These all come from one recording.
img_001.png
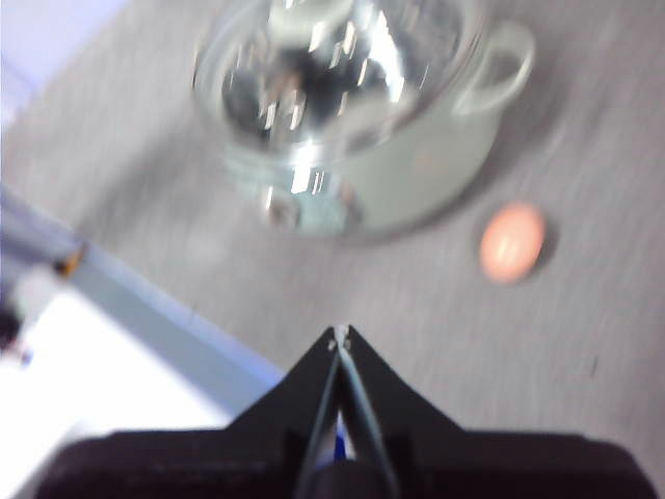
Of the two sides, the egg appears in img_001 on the right.
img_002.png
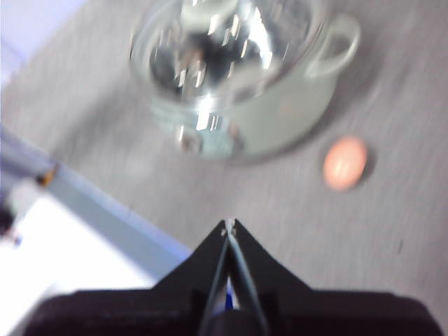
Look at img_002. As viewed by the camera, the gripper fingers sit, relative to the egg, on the left.
